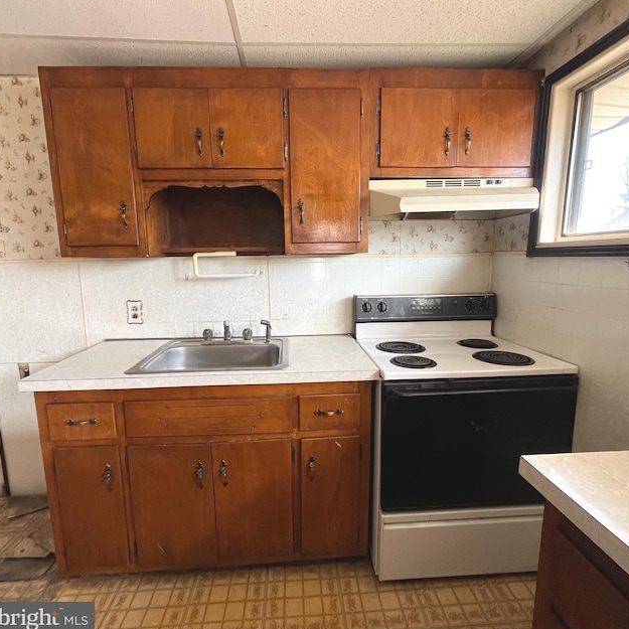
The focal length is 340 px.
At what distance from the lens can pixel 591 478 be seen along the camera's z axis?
765 millimetres

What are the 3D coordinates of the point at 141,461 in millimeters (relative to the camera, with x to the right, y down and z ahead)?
(-708, 600, 1382)

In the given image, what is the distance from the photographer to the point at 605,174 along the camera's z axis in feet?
4.49

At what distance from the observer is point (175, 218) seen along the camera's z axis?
6.08 feet

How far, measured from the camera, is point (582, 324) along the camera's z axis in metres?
1.36

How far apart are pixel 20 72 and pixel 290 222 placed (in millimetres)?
1539

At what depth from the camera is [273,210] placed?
1866 millimetres

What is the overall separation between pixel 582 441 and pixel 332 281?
1320mm

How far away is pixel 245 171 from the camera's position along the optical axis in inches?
59.9

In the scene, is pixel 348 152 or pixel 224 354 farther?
pixel 224 354

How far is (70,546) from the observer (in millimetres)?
1430

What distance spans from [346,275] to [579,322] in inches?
42.2

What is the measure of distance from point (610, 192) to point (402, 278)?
3.07ft

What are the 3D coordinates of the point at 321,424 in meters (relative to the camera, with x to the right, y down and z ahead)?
(0.03, 0.46, 1.41)

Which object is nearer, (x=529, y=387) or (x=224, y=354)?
(x=529, y=387)

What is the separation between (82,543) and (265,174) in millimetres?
1777

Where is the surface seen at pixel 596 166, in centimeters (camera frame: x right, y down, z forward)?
(117, -61, 142)

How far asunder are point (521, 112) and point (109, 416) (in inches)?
87.1

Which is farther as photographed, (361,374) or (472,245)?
(472,245)

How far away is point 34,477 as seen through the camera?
1.96 meters

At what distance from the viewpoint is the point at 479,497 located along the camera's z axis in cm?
142
